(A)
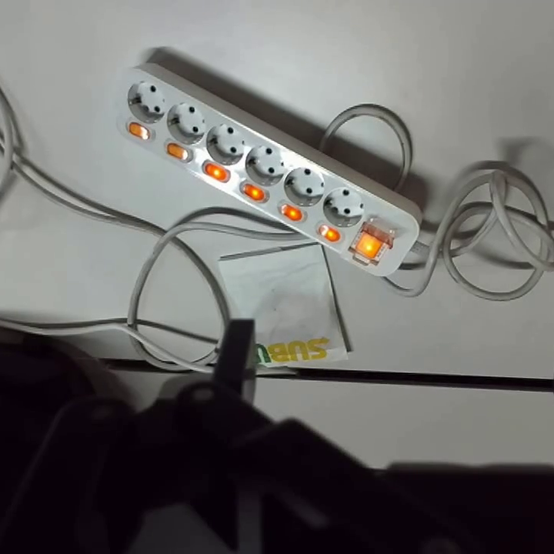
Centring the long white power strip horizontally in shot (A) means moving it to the right.
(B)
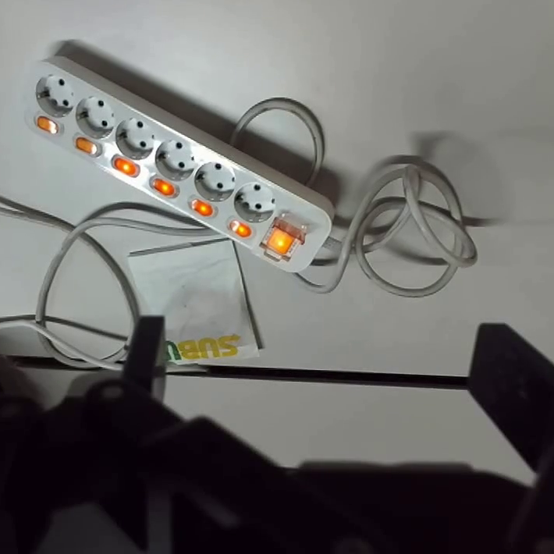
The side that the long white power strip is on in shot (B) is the left.
